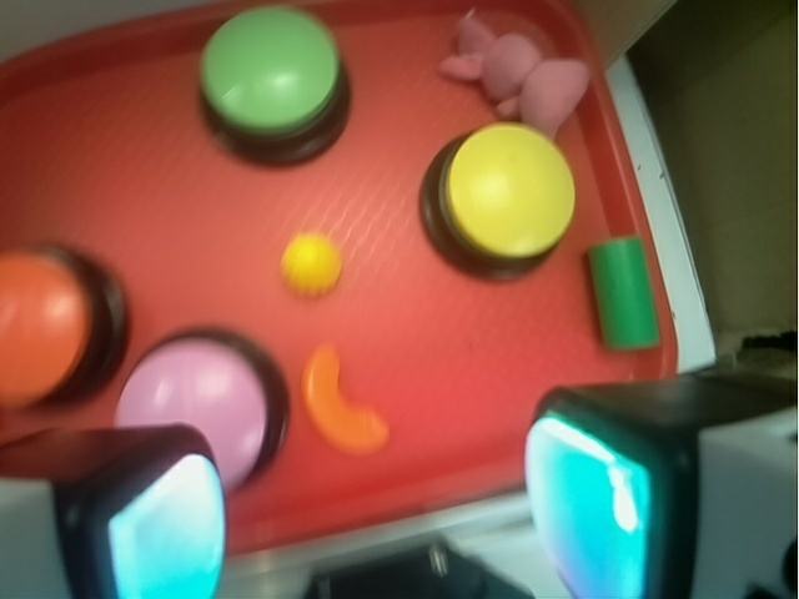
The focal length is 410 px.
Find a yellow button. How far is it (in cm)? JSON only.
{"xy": [508, 181], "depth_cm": 20.9}
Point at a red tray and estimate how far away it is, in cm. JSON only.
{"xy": [115, 171], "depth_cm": 22.4}
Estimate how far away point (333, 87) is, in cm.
21.2
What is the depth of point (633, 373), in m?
0.245
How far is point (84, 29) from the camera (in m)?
0.218
